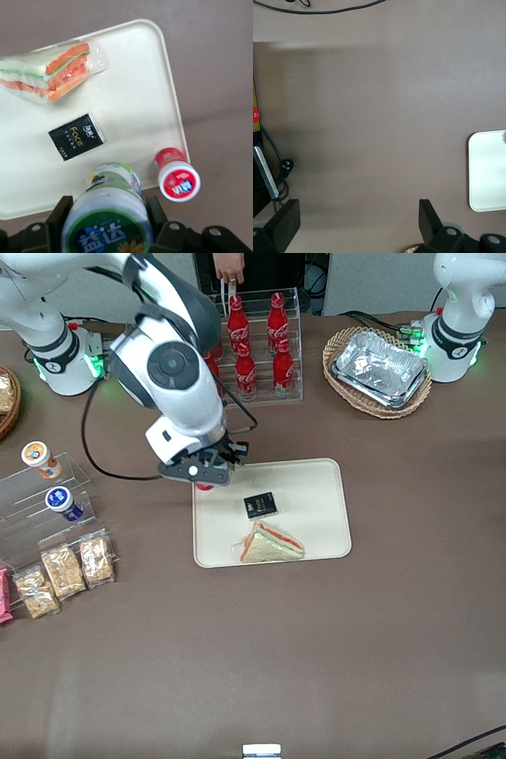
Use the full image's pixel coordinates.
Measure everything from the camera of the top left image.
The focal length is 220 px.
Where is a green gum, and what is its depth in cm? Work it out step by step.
Position in the image: (107, 216)
Edges: (68, 213), (146, 213)
Apparent size = 146 - 68 = 78 px
Physical size: about 4.4 cm
Distance = focal length * physical size / apparent size = 220 * 4.4 / 78 = 12.4 cm
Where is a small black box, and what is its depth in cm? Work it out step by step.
Position in the image: (77, 136)
Edges: (56, 147), (96, 128)
Apparent size = sqrt((96 - 56)^2 + (147 - 128)^2) = 44 px
Physical size: about 7.1 cm
Distance = focal length * physical size / apparent size = 220 * 7.1 / 44 = 35.5 cm
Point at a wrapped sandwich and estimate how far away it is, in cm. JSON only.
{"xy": [49, 69], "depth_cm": 25.3}
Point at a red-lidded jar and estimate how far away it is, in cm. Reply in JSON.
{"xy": [178, 175], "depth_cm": 29.6}
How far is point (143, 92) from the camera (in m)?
0.353
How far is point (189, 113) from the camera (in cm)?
35.9
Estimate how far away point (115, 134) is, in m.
0.370
